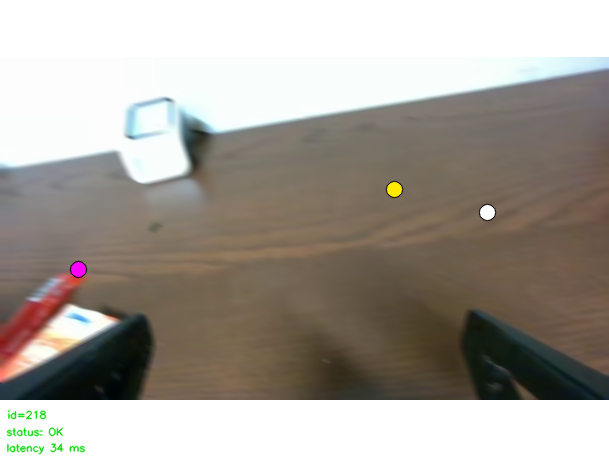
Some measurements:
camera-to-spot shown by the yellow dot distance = 358 millimeters
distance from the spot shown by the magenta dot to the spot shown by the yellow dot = 366 millimeters
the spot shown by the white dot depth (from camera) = 305 millimeters
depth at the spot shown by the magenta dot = 337 millimeters
